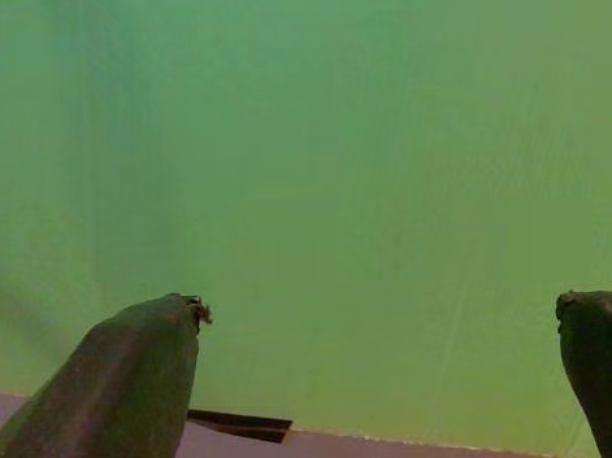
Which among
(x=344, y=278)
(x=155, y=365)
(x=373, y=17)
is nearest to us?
(x=155, y=365)

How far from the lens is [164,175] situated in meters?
0.231

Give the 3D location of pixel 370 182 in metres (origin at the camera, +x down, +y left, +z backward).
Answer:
(-0.020, -0.028, -0.227)

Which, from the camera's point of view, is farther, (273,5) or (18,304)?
(18,304)

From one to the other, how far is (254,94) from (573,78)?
12.9 cm

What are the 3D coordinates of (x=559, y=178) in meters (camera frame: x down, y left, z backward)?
(-0.022, -0.109, -0.220)

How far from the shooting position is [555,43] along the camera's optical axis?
0.204m

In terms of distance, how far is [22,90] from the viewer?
223mm

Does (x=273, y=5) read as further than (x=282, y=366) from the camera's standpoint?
No

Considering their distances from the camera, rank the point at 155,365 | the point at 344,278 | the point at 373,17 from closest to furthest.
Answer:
the point at 155,365
the point at 373,17
the point at 344,278

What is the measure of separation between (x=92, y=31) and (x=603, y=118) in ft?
0.681

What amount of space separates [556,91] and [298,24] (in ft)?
0.351

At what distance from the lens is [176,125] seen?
22.4cm

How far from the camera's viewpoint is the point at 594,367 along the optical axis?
84 mm

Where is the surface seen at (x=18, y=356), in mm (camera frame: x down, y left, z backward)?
(62, 139, -262)

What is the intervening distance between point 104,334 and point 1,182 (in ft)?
0.627

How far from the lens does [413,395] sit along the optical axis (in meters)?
0.257

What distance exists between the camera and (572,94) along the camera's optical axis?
210 mm

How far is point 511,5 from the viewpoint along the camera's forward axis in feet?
0.660

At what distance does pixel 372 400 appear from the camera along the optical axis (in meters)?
0.259

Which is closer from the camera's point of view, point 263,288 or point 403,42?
point 403,42

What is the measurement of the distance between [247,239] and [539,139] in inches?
5.21
